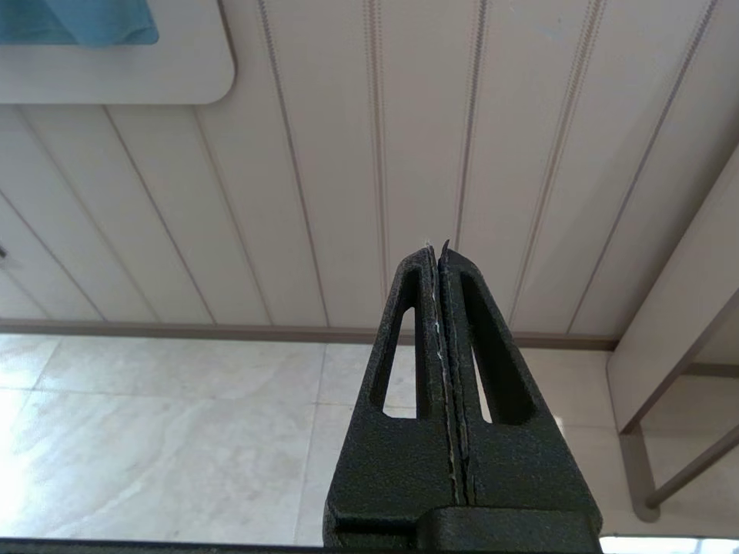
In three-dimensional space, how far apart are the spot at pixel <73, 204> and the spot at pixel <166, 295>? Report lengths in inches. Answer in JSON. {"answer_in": 9.4}
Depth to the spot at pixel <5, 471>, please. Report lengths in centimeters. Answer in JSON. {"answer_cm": 92.2}
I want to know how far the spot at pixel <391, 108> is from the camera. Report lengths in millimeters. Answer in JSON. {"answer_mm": 620}
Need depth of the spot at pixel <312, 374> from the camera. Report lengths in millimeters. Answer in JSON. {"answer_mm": 979}
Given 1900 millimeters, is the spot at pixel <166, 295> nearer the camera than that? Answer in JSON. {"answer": true}
